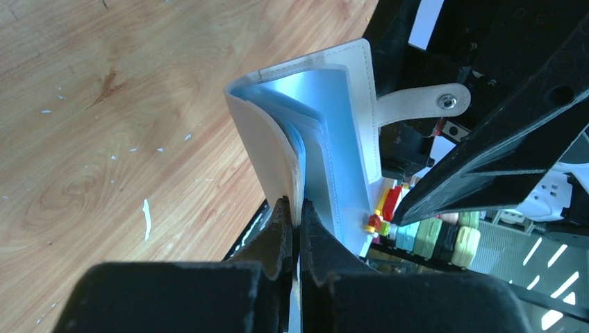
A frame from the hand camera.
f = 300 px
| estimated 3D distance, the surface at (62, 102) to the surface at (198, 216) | 141 millimeters. |
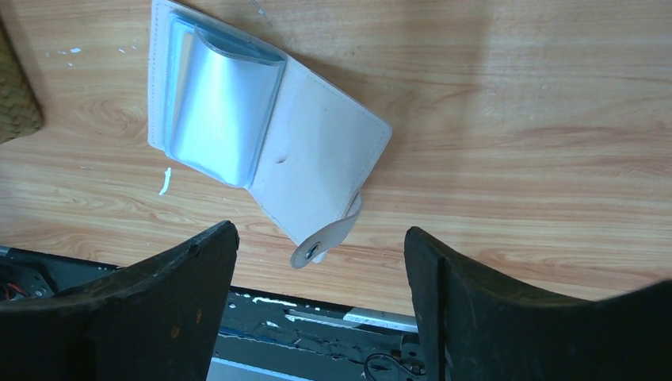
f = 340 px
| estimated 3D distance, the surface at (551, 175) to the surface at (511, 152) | 27 millimeters. |
